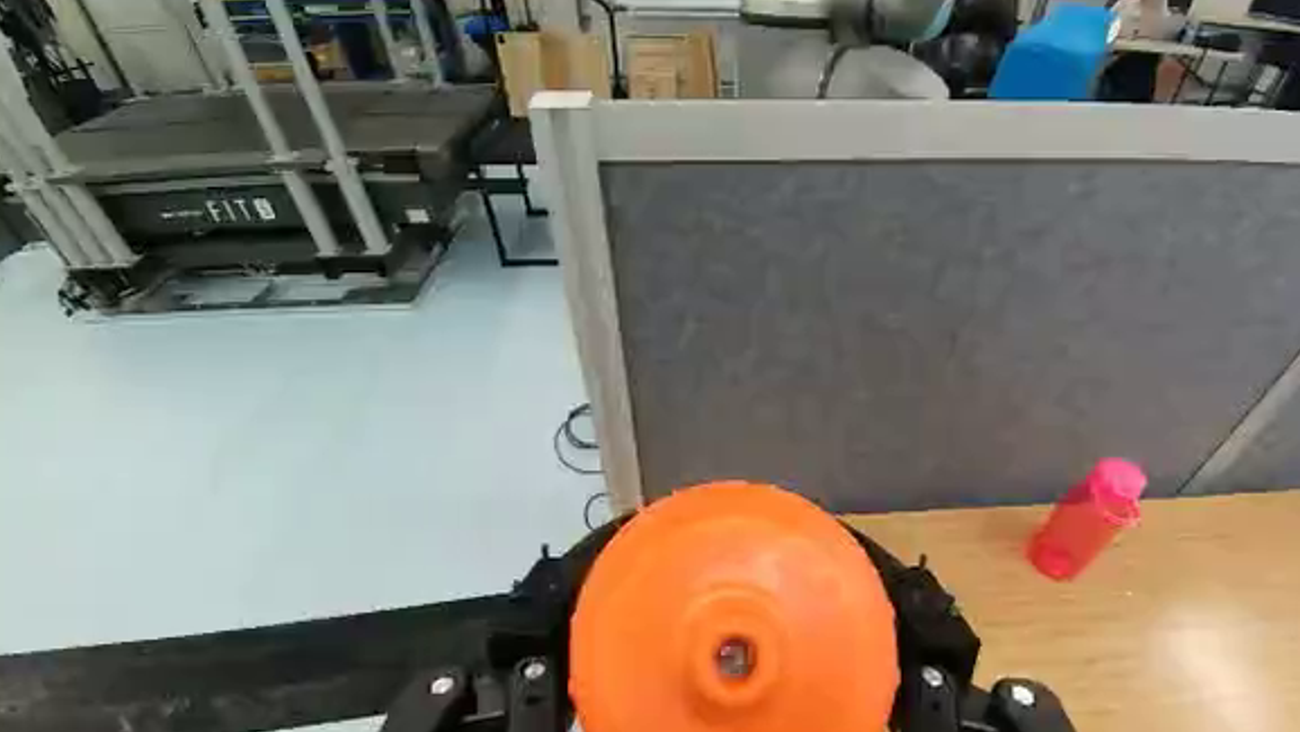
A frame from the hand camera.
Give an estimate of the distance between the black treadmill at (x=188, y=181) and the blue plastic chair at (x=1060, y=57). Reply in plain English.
Approximately 344.4 centimetres.
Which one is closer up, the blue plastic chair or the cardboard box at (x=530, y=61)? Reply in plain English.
Should be the blue plastic chair.
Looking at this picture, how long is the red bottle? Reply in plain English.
Best guess, 16.8 centimetres.
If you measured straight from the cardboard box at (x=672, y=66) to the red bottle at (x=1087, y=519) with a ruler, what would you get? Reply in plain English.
I get 425.8 centimetres.
